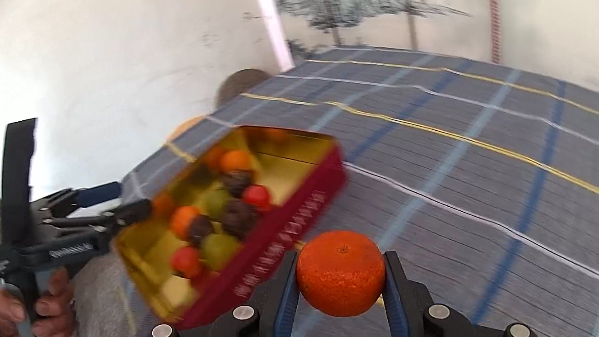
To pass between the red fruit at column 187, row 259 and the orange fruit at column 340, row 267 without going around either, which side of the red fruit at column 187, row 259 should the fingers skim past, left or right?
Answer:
right
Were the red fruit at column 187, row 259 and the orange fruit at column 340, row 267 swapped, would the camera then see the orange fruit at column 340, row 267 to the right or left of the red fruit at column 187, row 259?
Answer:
left
